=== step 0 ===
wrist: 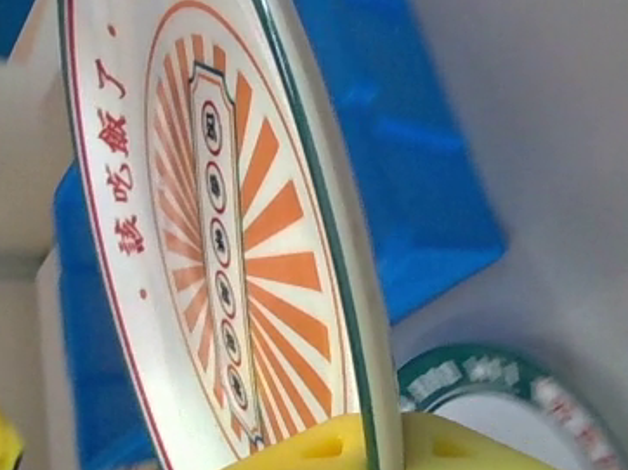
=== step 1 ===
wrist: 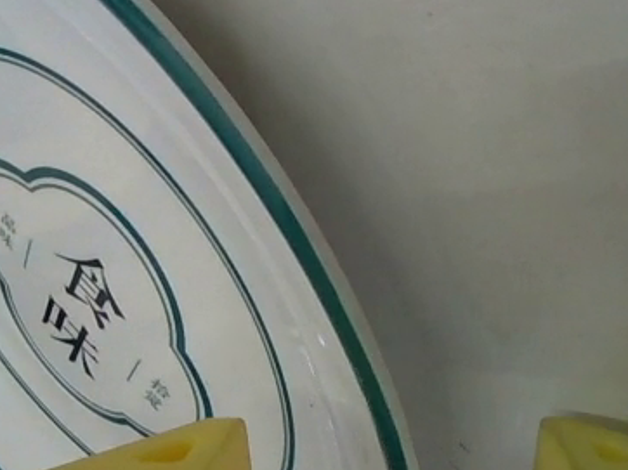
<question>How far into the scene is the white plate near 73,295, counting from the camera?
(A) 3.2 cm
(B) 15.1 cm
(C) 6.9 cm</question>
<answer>(B) 15.1 cm</answer>
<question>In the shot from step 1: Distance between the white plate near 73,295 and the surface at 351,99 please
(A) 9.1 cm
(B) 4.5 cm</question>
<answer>(A) 9.1 cm</answer>
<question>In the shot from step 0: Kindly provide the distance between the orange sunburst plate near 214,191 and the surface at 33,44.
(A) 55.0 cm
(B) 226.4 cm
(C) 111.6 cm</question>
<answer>(A) 55.0 cm</answer>
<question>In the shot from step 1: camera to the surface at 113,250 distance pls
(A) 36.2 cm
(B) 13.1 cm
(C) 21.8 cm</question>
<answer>(B) 13.1 cm</answer>
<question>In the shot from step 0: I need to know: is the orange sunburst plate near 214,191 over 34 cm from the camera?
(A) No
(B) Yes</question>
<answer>(A) No</answer>
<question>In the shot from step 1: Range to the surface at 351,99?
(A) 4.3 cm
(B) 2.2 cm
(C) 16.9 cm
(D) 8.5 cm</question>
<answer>(D) 8.5 cm</answer>
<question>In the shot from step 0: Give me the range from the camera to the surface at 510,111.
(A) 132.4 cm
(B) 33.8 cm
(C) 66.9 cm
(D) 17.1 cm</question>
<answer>(B) 33.8 cm</answer>
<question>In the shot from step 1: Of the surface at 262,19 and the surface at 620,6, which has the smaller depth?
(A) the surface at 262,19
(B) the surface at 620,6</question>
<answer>(B) the surface at 620,6</answer>
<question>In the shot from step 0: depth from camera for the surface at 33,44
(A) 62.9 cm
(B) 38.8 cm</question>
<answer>(A) 62.9 cm</answer>
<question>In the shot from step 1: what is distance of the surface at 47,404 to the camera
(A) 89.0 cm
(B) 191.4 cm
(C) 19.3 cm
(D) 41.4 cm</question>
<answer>(C) 19.3 cm</answer>
